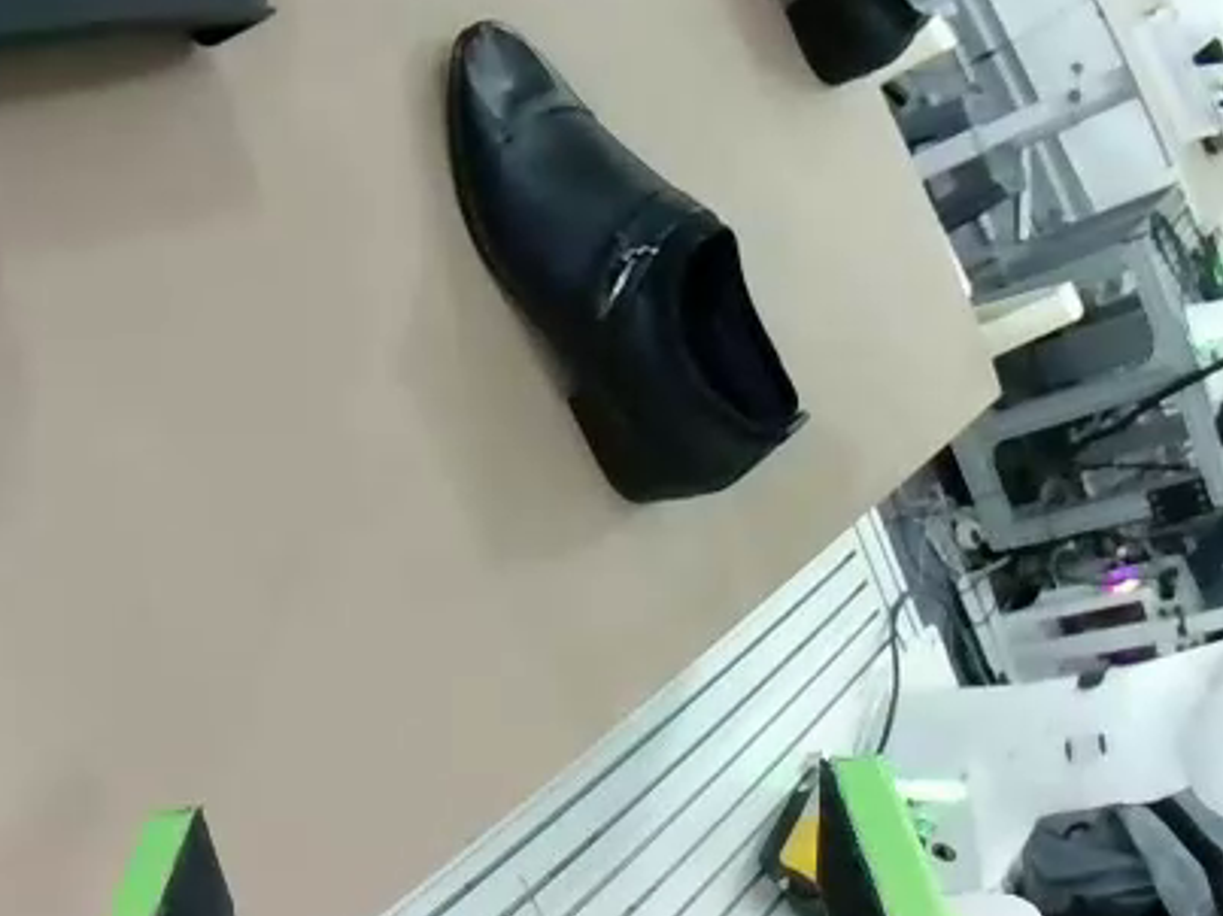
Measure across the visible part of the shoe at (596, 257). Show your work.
True size: about 10.4 cm
Endpoints: (513, 305), (692, 203)
Apparent size = sqrt((692 - 513)^2 + (305 - 203)^2) = 206 px
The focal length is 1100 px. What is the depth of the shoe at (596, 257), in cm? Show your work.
Depth = focal length * true size / apparent size = 1100 * 10.4 / 206 = 55.5 cm
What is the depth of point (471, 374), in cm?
52.9
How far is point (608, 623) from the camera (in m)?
0.553
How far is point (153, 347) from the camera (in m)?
0.423
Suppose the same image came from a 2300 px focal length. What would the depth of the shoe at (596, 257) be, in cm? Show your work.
Depth = focal length * true size / apparent size = 2300 * 10.4 / 206 = 116.1 cm
